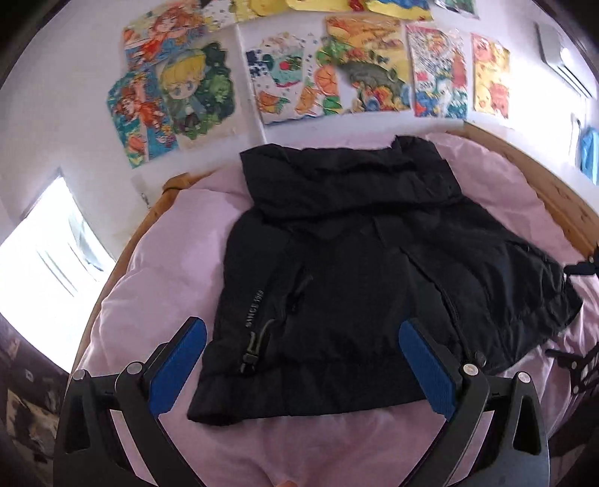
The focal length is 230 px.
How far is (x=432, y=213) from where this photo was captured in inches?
15.21

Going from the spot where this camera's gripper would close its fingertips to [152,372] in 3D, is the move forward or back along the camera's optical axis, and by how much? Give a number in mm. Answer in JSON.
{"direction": "back", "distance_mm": 69}

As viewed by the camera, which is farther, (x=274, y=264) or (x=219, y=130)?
(x=219, y=130)

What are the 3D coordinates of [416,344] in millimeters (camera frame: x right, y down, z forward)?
(52, 42, 88)

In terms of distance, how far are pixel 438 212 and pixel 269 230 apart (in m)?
0.330

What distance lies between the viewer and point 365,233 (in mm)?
347

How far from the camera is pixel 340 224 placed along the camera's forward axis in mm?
374

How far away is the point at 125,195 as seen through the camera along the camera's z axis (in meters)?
0.761

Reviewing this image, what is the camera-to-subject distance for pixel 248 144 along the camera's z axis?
69.9cm

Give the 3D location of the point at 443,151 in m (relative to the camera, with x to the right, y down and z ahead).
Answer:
(0.410, -0.286, 0.514)

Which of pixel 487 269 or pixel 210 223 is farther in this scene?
pixel 210 223

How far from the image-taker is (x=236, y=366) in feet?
0.561

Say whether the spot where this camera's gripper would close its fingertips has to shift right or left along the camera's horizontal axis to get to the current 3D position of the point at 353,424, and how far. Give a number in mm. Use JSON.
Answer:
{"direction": "right", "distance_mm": 43}

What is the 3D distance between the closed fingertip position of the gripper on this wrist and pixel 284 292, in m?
0.114

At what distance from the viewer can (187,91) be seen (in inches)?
21.28

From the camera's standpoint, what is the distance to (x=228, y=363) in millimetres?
173

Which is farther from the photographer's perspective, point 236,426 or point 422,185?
point 422,185

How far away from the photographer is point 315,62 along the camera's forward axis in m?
0.527

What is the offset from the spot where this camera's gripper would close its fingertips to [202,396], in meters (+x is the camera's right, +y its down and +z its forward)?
(-0.084, 0.089, 0.022)

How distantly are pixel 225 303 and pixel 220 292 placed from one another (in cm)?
2.8

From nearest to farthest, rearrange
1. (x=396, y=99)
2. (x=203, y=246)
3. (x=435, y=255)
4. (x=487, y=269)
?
(x=487, y=269) → (x=435, y=255) → (x=203, y=246) → (x=396, y=99)

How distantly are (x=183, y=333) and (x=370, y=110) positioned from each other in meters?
0.811

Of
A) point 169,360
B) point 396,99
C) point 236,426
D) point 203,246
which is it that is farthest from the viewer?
point 396,99

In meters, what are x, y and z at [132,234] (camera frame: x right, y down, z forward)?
(-0.830, -0.085, 0.896)

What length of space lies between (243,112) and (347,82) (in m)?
0.351

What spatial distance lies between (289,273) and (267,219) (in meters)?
0.158

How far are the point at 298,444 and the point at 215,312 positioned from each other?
176 millimetres
